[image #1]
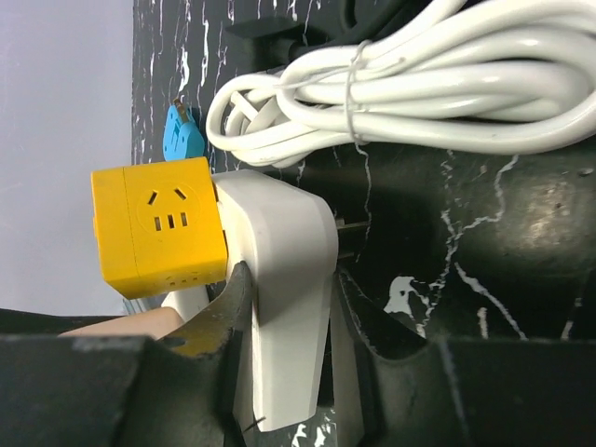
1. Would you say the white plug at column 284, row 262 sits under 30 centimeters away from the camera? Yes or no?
yes
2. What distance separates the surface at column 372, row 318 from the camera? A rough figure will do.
10 centimeters
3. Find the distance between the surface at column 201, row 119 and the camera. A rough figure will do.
32 centimeters
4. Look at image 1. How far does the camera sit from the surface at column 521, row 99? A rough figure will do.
9 centimeters
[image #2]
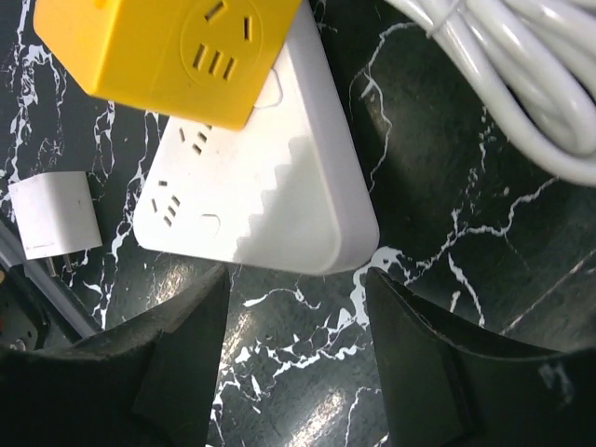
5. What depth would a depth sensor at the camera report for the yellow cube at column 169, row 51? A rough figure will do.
11 centimeters
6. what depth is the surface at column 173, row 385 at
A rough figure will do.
8 centimeters
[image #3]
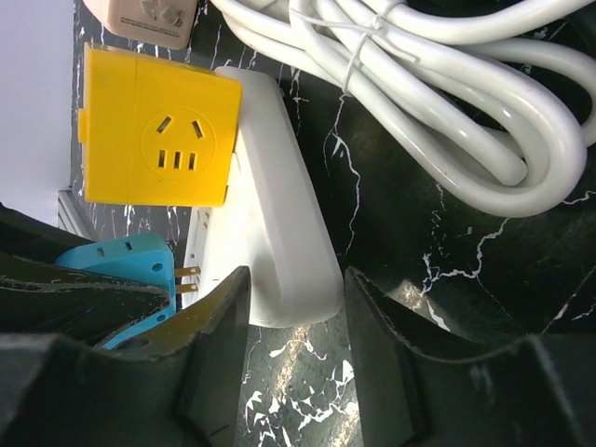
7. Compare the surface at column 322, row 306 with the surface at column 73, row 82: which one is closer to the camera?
the surface at column 322, row 306
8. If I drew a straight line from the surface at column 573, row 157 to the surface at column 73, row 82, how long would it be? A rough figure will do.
59 centimeters
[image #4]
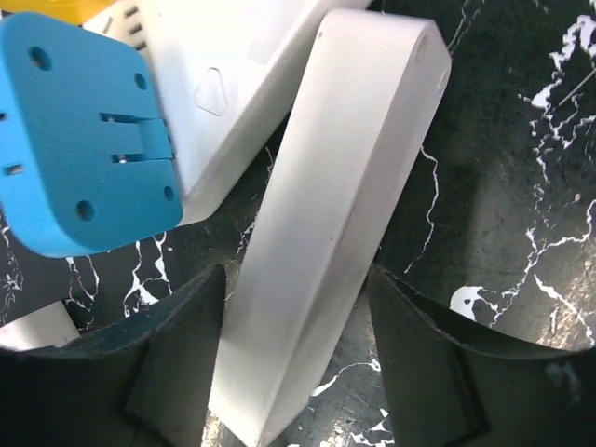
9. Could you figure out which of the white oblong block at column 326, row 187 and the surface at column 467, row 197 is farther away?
the surface at column 467, row 197
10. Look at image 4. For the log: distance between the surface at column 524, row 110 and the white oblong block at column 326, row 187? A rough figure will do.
9 centimeters
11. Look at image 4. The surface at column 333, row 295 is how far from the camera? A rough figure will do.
13 centimeters
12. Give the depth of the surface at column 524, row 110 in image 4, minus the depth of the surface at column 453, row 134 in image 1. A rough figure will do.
4 centimeters
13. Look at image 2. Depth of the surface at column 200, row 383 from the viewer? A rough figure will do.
11 centimeters
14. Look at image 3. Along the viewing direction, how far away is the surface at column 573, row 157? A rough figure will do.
8 centimeters
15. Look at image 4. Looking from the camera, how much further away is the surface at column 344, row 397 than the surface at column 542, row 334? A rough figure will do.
3 centimeters
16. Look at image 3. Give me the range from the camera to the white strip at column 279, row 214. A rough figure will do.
15 centimeters
